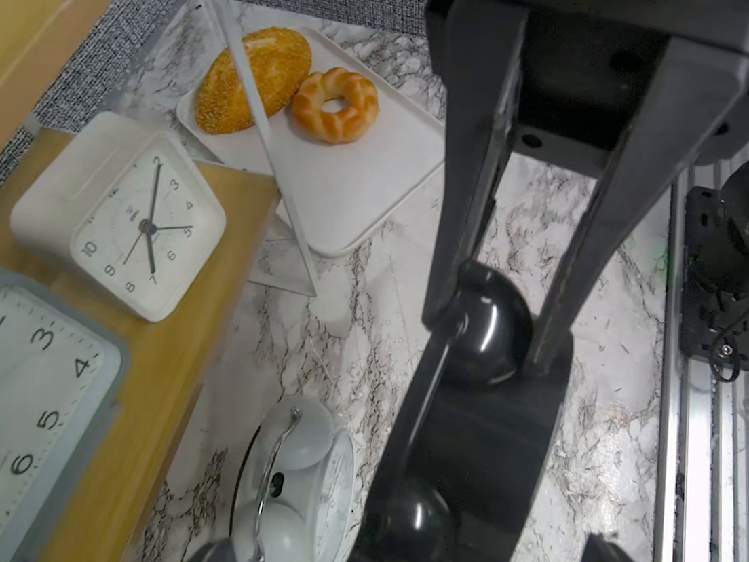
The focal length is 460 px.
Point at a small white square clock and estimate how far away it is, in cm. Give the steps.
Location: (121, 212)
Edge pixels: (85, 275), (170, 134)
Span in the image = sqrt((170 - 85)^2 + (275 - 134)^2) = 165 px
Real span ≈ 8.4 cm
Depth = focal length * real span / span in the image = 460 * 8.4 / 165 = 23.4 cm
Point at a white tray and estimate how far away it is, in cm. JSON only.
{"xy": [352, 181], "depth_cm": 52.4}
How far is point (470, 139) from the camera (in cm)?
11.5
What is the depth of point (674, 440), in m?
0.416
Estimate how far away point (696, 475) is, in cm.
40.6
